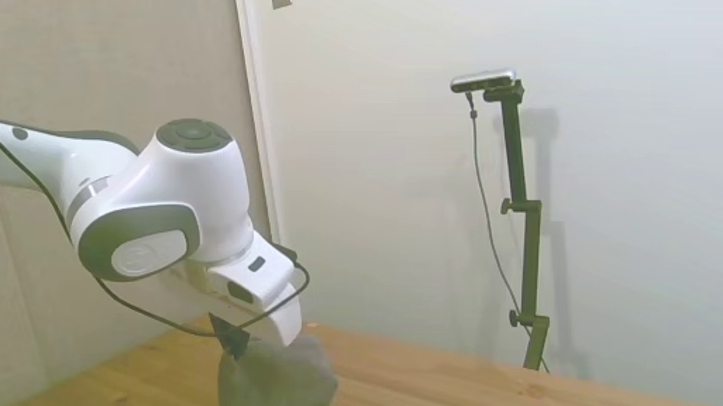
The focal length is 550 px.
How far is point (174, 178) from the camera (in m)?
0.50
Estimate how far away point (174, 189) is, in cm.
50.2
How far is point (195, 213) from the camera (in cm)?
51.9
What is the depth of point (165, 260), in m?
0.52
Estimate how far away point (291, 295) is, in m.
0.61
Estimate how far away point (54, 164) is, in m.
0.55
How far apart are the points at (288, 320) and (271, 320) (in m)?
0.02
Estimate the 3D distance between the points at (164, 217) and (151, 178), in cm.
3.7
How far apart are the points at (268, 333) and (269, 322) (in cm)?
2.8
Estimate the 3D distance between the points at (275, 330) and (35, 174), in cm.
29.2
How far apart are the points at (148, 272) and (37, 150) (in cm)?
16.1
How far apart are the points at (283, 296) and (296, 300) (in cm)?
2.2
